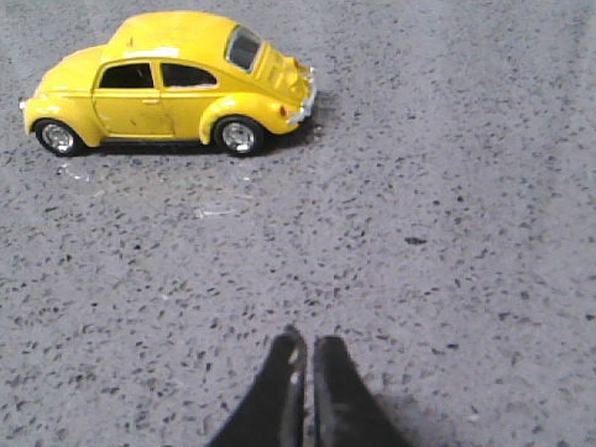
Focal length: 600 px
1. how far away is the yellow beetle at pixel column 168, row 85 from the camera in this shot
Report lengths in mm. A rough figure will do. Answer in JSON.
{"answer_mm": 212}
2. Pixel column 186, row 358 — depth? Report lengths in mm. A rough figure will do. Answer in JSON.
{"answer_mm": 158}
3. Please report the distance between the lens and pixel column 19, row 251. Report lengths in mm. A rough figure will do. Answer in JSON.
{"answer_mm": 197}
4. I need to know: is pixel column 214, row 8 nearer the camera than pixel column 522, row 120 is? Answer in JSON.
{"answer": false}
5. What depth does the camera see pixel column 62, row 352 at? Report lengths in mm. A rough figure will do. Answer in JSON.
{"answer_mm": 164}
